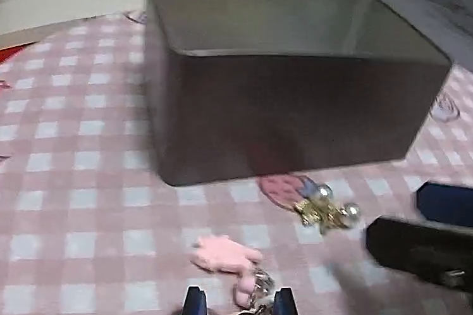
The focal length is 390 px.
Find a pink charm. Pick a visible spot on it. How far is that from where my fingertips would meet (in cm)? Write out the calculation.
Where the fingertips would meet: at (239, 304), depth ≈ 13.1 cm
Pink charm: at (218, 253), depth ≈ 14.8 cm
Ahead = object depth - fingertip depth = 14.8 - 13.1 = 1.7 cm
Right of the fingertips ≈ -0.8 cm
Down from the fingertips ≈ -1.5 cm
Straight-line distance = √(ahead² + right² + down²) = √(1.7² + (-0.8)² + (-1.5)²) = 2.4 cm
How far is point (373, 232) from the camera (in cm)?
13.0
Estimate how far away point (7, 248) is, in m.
0.137
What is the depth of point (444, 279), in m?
0.104
